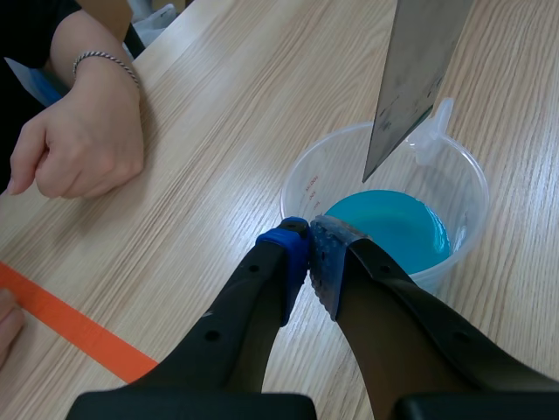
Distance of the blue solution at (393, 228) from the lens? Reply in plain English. Measured from the camera, the blue solution at (393, 228) is 8.6 inches away.
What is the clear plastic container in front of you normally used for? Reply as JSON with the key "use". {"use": "holding, measuring and pouring liquids"}
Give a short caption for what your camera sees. Gripper near a cup of blue liquid
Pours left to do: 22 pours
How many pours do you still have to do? 22 pours
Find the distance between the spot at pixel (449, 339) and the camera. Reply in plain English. The spot at pixel (449, 339) has a depth from the camera of 2.5 inches.
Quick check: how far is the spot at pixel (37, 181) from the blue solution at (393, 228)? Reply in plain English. The spot at pixel (37, 181) and the blue solution at (393, 228) are 11.0 inches apart.
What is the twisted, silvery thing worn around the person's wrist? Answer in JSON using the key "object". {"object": "bracelet"}
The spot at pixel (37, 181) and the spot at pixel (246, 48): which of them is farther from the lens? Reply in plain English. Of the spot at pixel (37, 181) and the spot at pixel (246, 48), the more remote from the camera is the spot at pixel (246, 48).
